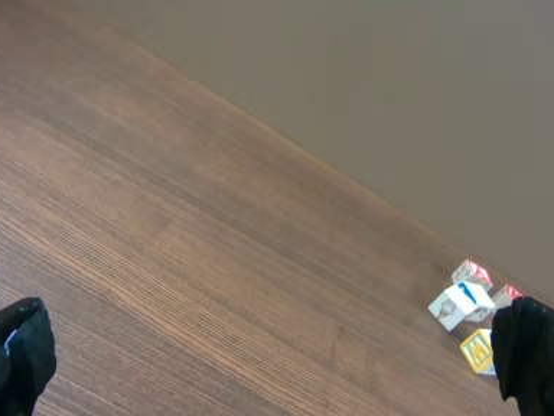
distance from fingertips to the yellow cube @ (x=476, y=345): 0.422 metres
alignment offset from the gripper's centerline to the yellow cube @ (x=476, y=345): 0.186 metres right, then 0.285 metres down
